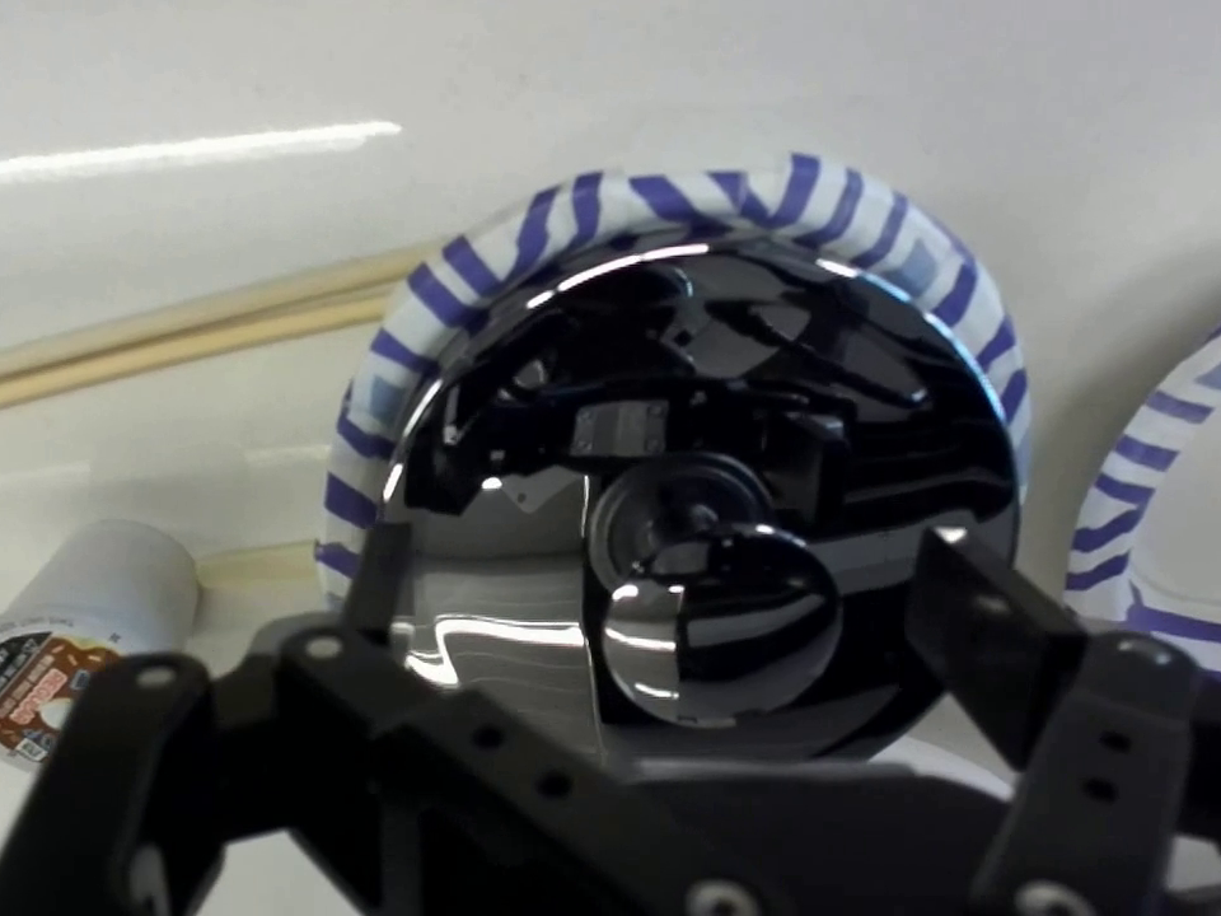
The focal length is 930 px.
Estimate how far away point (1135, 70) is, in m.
0.19
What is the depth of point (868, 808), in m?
0.09
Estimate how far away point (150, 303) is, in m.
0.21
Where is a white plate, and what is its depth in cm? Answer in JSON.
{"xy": [1180, 564], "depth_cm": 24.6}
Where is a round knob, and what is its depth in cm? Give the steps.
Pixel: (723, 625)
Opposite edges: (608, 667), (836, 586)
Size in pixels = √((836 - 608)² + (667 - 586)²) = 242 px
True size ≈ 4.4 cm
Depth = focal length × true size / size in pixels = 930 × 4.4 / 242 = 16.9 cm
